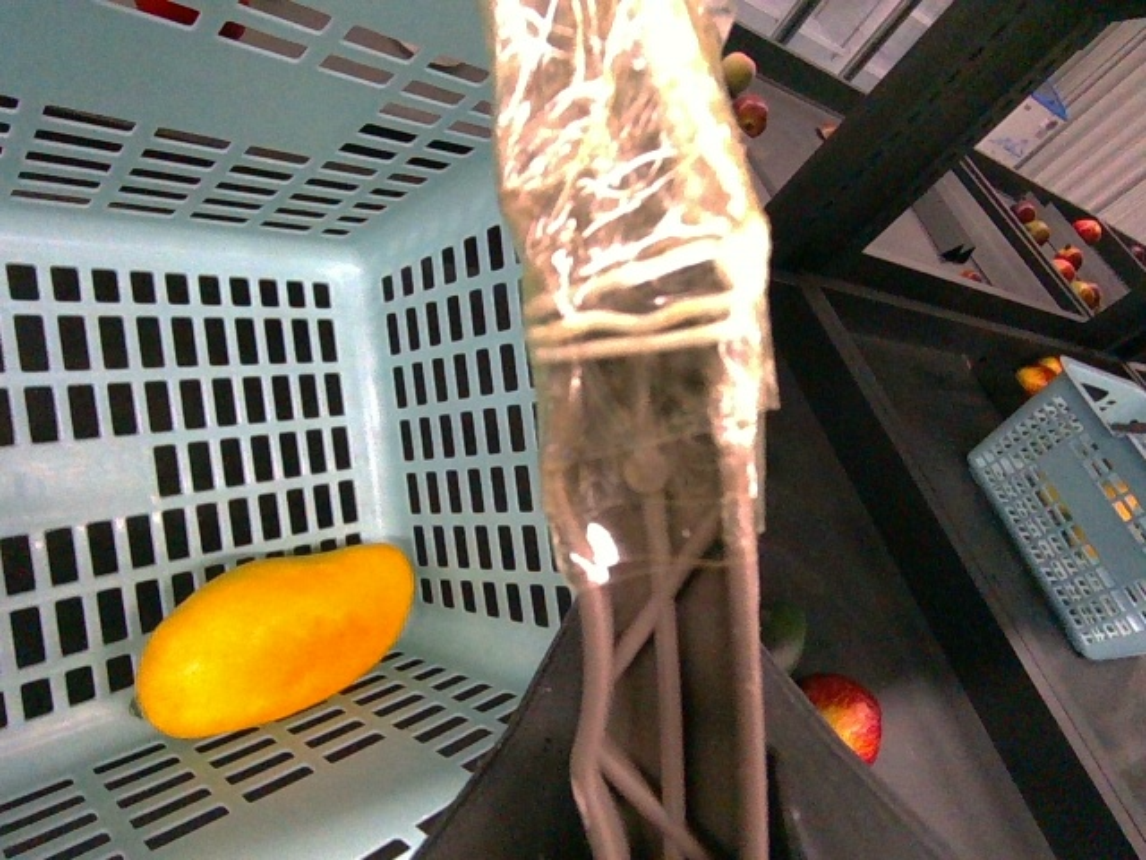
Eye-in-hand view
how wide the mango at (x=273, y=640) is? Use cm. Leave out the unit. 6.0
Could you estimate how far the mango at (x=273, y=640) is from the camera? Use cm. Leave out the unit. 25.9
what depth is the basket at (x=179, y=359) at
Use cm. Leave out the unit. 29.6
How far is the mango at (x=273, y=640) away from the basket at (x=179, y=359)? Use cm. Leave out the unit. 12.5
